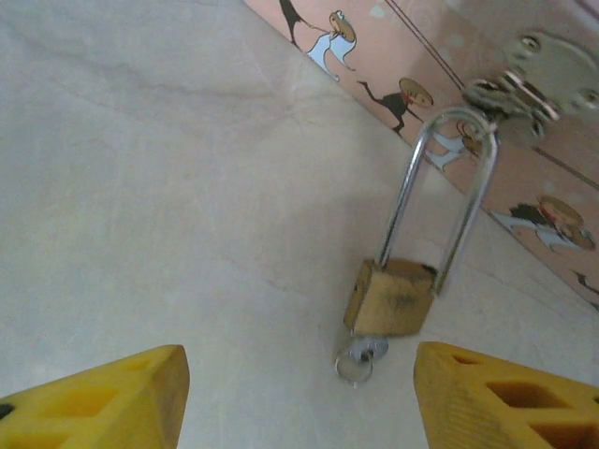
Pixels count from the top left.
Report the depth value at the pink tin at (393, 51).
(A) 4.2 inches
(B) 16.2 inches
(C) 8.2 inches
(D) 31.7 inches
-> A
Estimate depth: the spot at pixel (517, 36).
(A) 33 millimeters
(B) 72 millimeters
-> B
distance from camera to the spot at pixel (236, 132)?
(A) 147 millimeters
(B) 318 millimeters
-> A
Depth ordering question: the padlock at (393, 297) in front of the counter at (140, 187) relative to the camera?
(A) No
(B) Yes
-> B
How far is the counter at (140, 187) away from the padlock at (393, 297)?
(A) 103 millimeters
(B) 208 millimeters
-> A
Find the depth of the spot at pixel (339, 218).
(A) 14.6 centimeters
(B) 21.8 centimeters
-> A
